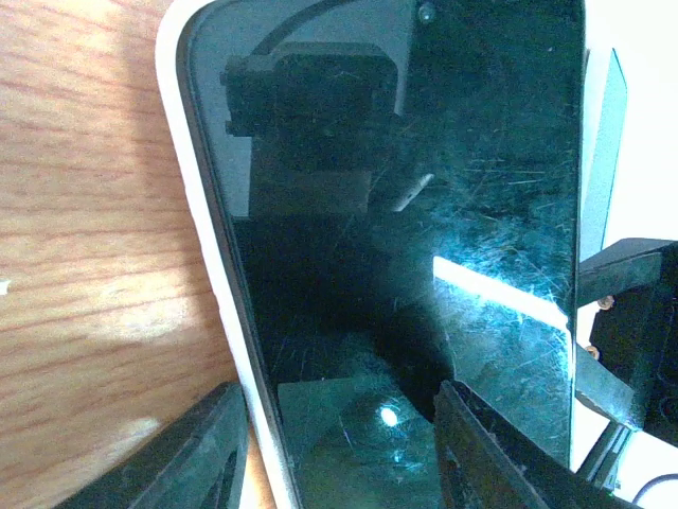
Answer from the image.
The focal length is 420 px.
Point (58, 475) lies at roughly 7.2 centimetres from the camera.
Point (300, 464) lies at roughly 9.7 centimetres from the camera.
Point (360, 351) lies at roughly 9.5 centimetres from the camera.
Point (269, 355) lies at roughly 8.9 centimetres from the camera.
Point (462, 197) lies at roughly 9.4 centimetres from the camera.
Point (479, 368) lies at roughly 10.3 centimetres from the camera.
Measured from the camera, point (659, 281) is 13.9 centimetres away.
